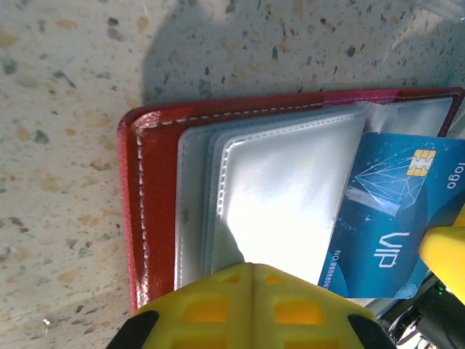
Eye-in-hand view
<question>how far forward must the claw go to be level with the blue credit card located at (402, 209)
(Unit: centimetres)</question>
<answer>3.3</answer>
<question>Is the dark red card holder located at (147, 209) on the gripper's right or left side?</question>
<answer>left</answer>
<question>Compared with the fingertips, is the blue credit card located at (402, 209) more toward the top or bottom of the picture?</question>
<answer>top</answer>
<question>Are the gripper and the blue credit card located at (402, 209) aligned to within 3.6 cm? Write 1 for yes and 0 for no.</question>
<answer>0</answer>
